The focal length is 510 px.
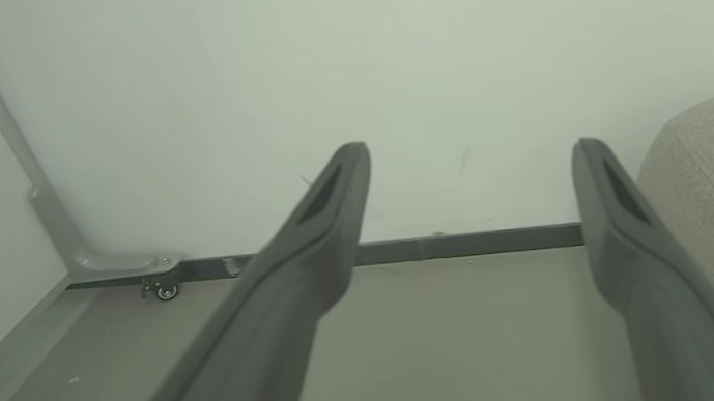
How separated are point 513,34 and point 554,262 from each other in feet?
1.301

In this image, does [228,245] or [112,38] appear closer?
[112,38]

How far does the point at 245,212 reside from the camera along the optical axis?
96.7 centimetres

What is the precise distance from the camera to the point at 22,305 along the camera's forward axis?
0.979 metres

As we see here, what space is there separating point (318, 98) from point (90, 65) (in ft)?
1.219

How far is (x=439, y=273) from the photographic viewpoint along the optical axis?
0.902 metres

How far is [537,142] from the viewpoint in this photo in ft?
2.506

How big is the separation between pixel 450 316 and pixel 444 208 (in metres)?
0.182

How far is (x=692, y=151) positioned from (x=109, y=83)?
854 millimetres

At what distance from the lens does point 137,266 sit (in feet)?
3.406

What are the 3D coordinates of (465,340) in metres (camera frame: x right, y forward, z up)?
(0.165, 0.766, -0.211)

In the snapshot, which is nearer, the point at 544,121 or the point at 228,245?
the point at 544,121

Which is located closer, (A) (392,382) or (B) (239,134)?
(A) (392,382)

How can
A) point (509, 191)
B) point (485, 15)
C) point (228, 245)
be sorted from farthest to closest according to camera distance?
point (228, 245), point (509, 191), point (485, 15)

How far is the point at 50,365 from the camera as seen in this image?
38.53 inches

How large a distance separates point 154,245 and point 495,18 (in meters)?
0.761

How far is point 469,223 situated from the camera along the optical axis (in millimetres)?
877

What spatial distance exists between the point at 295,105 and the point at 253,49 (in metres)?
0.102

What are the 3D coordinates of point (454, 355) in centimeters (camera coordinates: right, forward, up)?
(14.5, 75.0, -22.9)

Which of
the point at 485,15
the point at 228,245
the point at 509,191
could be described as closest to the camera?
the point at 485,15

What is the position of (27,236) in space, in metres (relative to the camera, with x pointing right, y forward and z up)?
(-0.576, 1.003, -0.062)

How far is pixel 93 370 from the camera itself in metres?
0.937

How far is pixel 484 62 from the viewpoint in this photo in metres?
0.715
